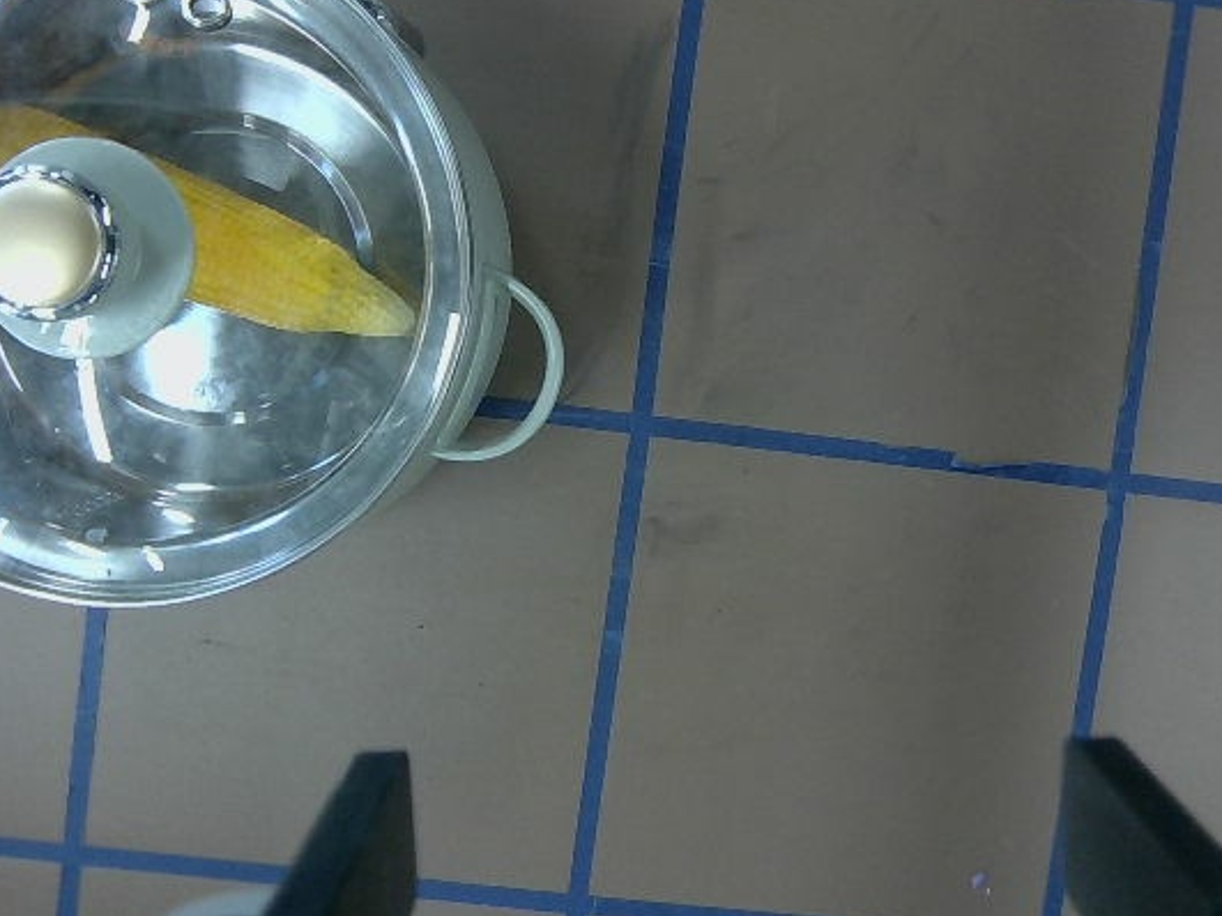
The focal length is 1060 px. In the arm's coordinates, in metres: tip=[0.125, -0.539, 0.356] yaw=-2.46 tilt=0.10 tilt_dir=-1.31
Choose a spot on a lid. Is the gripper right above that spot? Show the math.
Lid: at (192, 235)
Going straight down, the gripper lands at: (646, 495)
Offset right in the image ≈ -0.148 m
Offset up in the image ≈ 0.106 m
Image right, in the arm's axes = (cos(yaw), sin(yaw)) = (cos(-2.46), sin(-2.46)) = (-0.777, -0.630)
Image up, in the arm's axes = (-sin(yaw), cos(yaw)) = (0.630, -0.777)
Move = offset right × image right + offset up × image up = -0.148 × (-0.777, -0.630) + 0.106 × (0.630, -0.777) = (0.182, 0.011) m
Target = tip + move = (0.125, -0.539) + (0.182, 0.011) = (0.307, -0.528) m
Distance to move = √(0.182² + 0.011²) = 0.182 m
Lined up (within 0.02 m)? 0.182 ≥ 0.02, so no
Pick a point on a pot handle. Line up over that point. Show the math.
Pot handle: at (518, 436)
Going straight down, the gripper lands at: (646, 495)
Offset right in the image ≈ -0.050 m
Offset up in the image ≈ 0.037 m
Image right, in the arm's axes = (cos(yaw), sin(yaw)) = (cos(-2.46), sin(-2.46)) = (-0.777, -0.630)
Image up, in the arm's axes = (-sin(yaw), cos(yaw)) = (0.630, -0.777)
Move = offset right × image right + offset up × image up = -0.050 × (-0.777, -0.630) + 0.037 × (0.630, -0.777) = (0.062, 0.003) m
Target = tip + move = (0.125, -0.539) + (0.062, 0.003) = (0.187, -0.536) m
Distance to move = √(0.062² + 0.003²) = 0.062 m
Lined up to begin with (within 0.02 m)? 0.062 ≥ 0.02, so no
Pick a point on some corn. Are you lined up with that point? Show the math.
Corn: at (268, 270)
Going straight down, the gripper lands at: (646, 495)
Offset right in the image ≈ -0.146 m
Offset up in the image ≈ 0.102 m
Image right, in the arm's axes = (cos(yaw), sin(yaw)) = (cos(-2.46), sin(-2.46)) = (-0.777, -0.630)
Image up, in the arm's axes = (-sin(yaw), cos(yaw)) = (0.630, -0.777)
Move = offset right × image right + offset up × image up = -0.146 × (-0.777, -0.630) + 0.102 × (0.630, -0.777) = (0.178, 0.013) m
Target = tip + move = (0.125, -0.539) + (0.178, 0.013) = (0.303, -0.526) m
Distance to move = √(0.178² + 0.013²) = 0.178 m
Lined up (within 0.02 m)? 0.178 ≥ 0.02, so no
